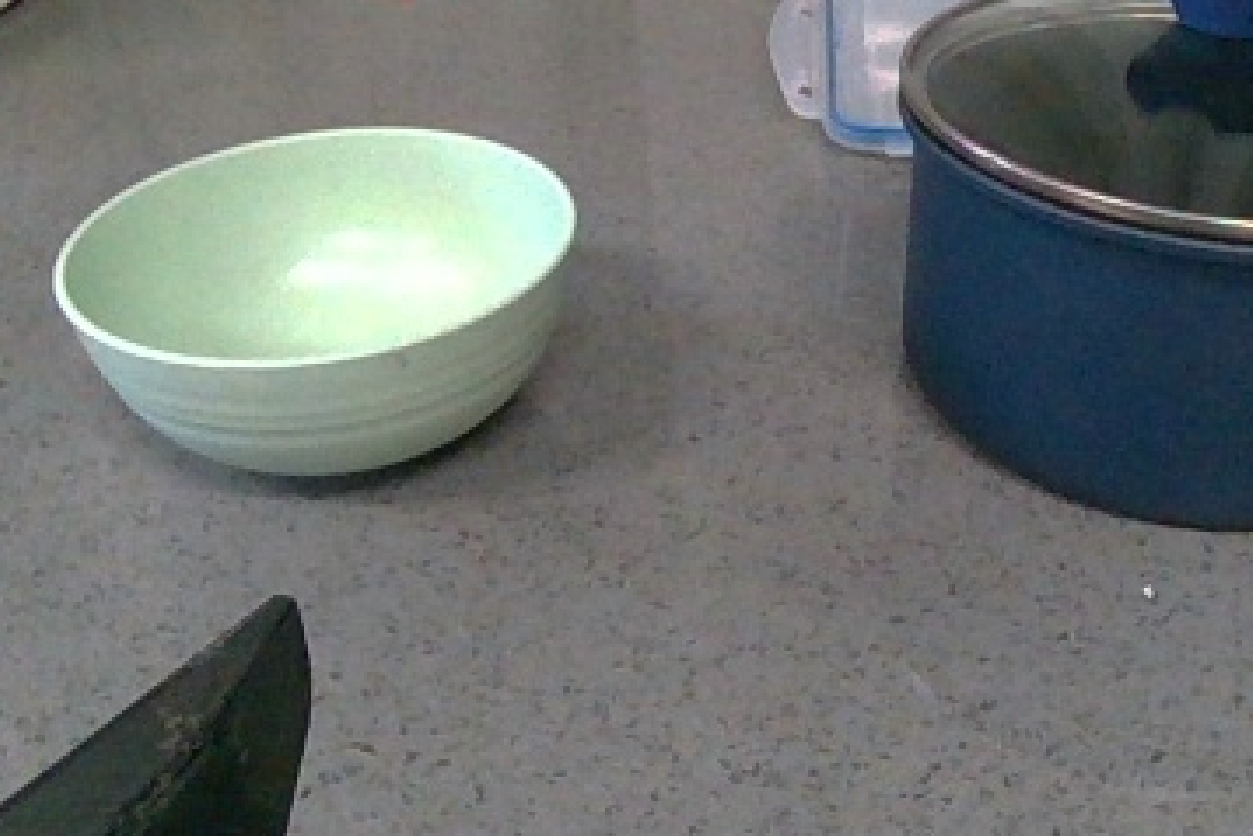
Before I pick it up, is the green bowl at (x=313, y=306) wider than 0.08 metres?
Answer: yes
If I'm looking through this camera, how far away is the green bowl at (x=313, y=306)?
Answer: approximately 16.5 inches
